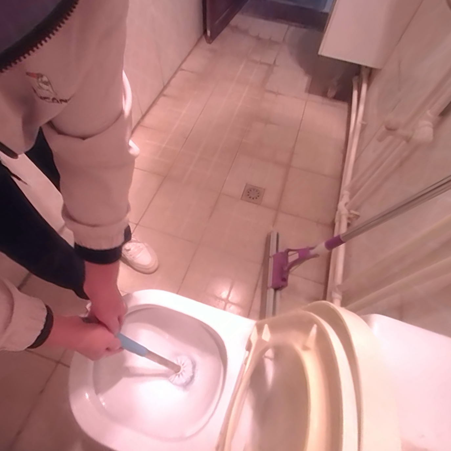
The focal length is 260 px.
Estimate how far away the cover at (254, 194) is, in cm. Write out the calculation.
Edge pixels: (243, 191), (263, 197)
True span ≈ 10.8 cm
Span in pixels = √((263 - 243)² + (197 - 191)²) = 21 px
Distance = focal length × true span / span in pixels = 260 × 10.8 / 21 = 133.7 cm
